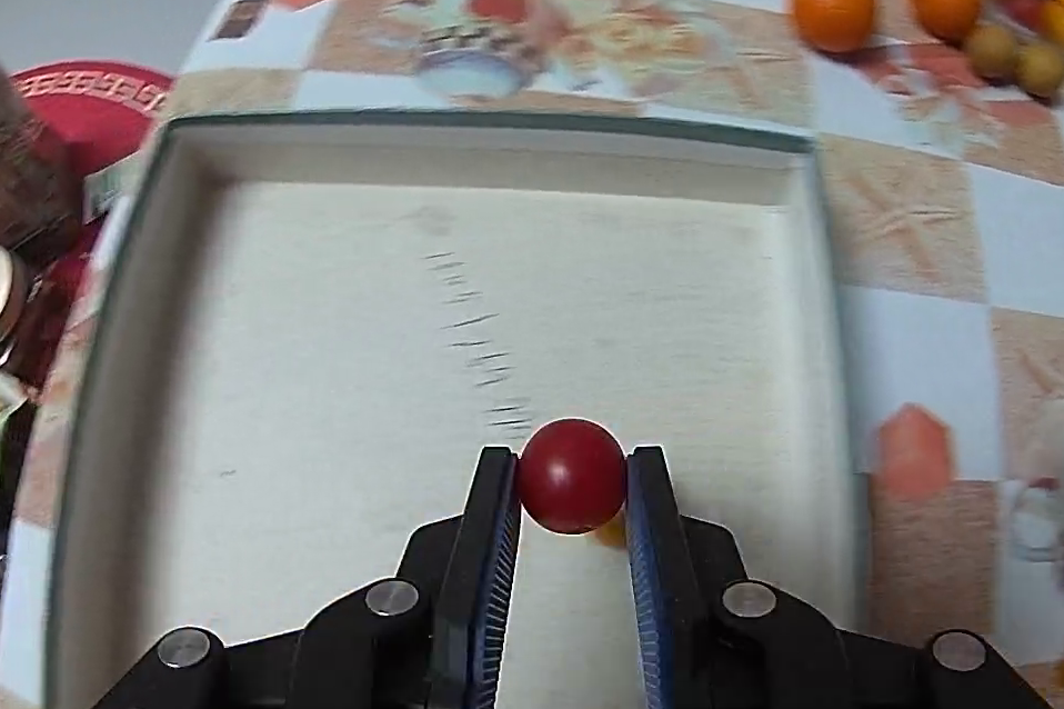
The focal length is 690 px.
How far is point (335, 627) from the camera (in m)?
0.07
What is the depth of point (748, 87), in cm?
24.9
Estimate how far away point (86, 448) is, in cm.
15.3
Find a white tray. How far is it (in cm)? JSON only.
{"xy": [445, 153], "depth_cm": 21.1}
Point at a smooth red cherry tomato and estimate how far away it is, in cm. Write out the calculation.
Location: (569, 487)
Endpoints: (571, 418), (571, 535)
Apparent span = 535 − 418 = 117 px
Actual span ≈ 2.1 cm
Distance = focal length × actual span / apparent span = 690 × 2.1 / 117 = 12.4 cm
